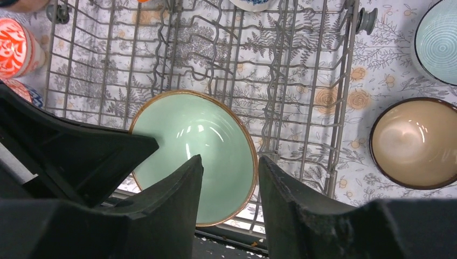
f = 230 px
How far forward along the approach axis does the pale green bowl @ (192,124) sit relative to the gripper's fingertips?
5.8cm
What lateral offset separates the pale green bowl @ (192,124) from the gripper's fingertips?
Left by 3.3cm
The tan round bowl @ (413,136) within 50cm of the fingers' ends? True or false?
True
